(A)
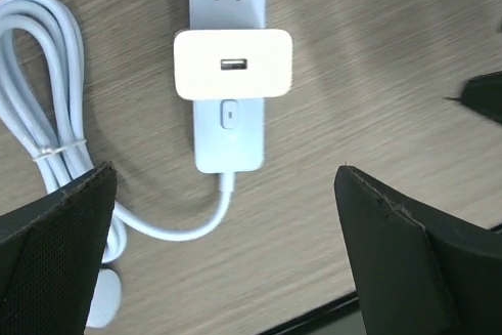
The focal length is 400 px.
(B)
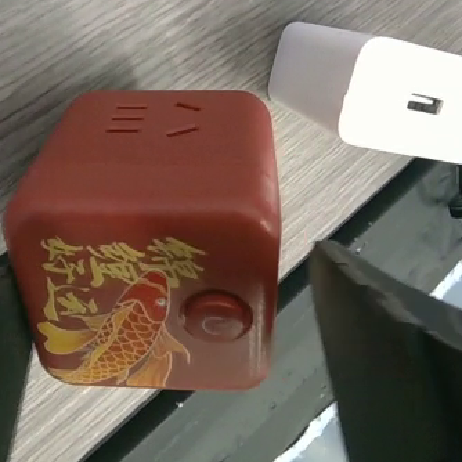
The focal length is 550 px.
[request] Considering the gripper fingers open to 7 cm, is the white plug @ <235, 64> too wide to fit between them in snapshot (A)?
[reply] no
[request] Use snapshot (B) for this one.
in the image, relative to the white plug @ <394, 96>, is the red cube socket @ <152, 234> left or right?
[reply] left
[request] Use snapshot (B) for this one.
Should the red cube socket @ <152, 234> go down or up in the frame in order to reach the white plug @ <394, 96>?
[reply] up
